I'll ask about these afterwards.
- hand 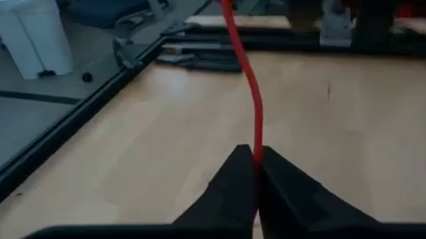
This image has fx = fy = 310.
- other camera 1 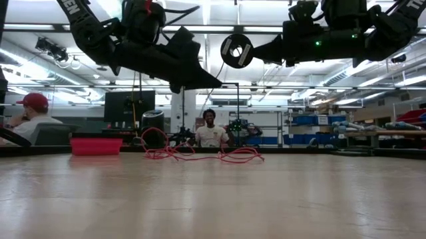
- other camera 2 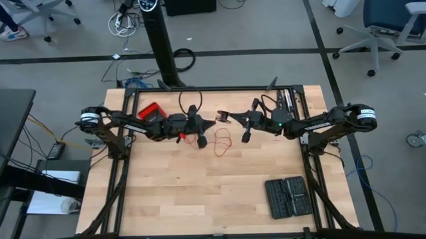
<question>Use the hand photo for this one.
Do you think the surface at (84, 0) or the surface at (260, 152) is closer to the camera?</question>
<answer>The surface at (260, 152)</answer>
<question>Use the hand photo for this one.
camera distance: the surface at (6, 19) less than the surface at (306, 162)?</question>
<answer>Nope</answer>
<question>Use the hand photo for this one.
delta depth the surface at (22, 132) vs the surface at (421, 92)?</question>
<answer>1382 mm</answer>
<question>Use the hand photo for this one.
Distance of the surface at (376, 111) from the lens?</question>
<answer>367 mm</answer>
